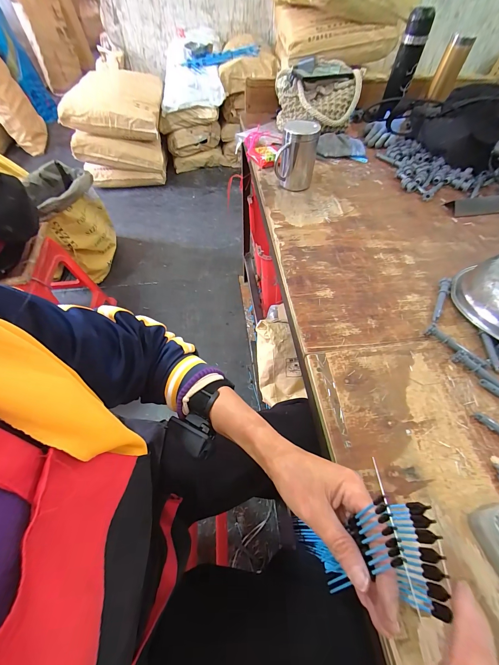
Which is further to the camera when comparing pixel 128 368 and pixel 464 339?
pixel 464 339

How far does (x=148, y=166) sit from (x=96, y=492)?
256.7 cm

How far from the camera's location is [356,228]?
586mm

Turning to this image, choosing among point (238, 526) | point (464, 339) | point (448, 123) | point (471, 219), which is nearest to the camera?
point (464, 339)

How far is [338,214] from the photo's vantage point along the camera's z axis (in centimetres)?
61.4

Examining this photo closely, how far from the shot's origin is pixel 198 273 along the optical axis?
1735 millimetres

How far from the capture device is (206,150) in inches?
96.95

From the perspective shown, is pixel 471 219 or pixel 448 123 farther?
pixel 448 123

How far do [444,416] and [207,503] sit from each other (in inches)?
14.58

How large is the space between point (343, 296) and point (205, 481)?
38.4 centimetres

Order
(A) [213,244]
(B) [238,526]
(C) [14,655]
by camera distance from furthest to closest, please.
1. (A) [213,244]
2. (B) [238,526]
3. (C) [14,655]

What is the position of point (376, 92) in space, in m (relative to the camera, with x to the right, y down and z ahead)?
(0.420, -0.796, 0.903)

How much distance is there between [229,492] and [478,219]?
2.532ft

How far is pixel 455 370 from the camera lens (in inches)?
15.75

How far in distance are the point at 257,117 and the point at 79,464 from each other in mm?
1118

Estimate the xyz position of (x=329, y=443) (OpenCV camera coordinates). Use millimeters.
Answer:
(100, 139, 340)

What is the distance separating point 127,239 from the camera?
6.322ft

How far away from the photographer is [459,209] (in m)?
0.621

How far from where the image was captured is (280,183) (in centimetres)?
67.5

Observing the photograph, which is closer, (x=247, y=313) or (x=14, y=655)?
(x=14, y=655)

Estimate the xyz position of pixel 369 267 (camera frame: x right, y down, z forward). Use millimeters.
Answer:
(229, -124, 520)

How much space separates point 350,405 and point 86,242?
1.614m

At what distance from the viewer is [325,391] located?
37.9 centimetres
